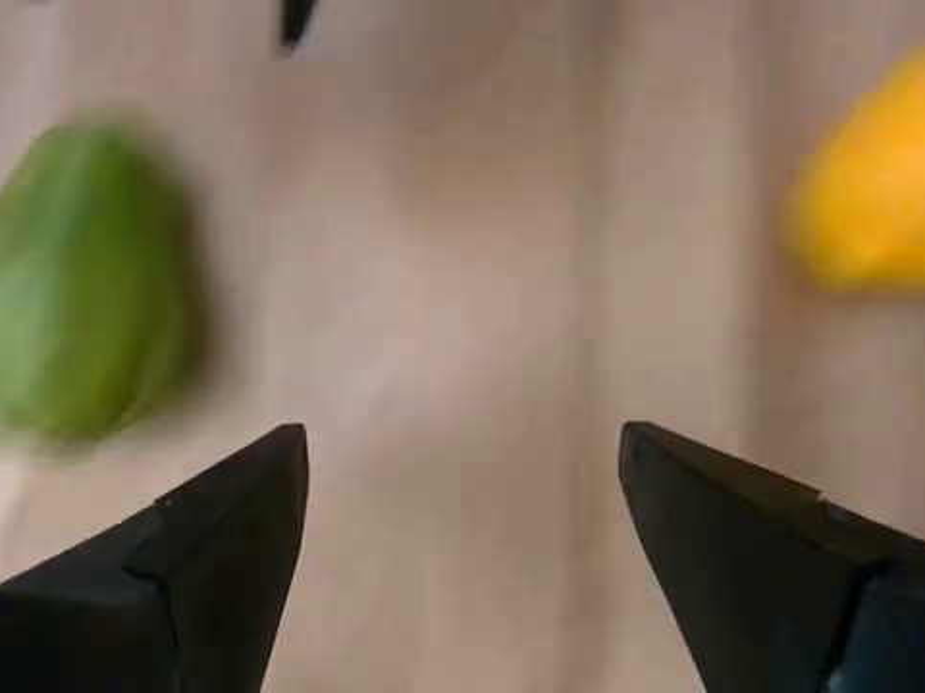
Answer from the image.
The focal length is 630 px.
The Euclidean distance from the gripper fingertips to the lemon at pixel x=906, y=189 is 5 in.
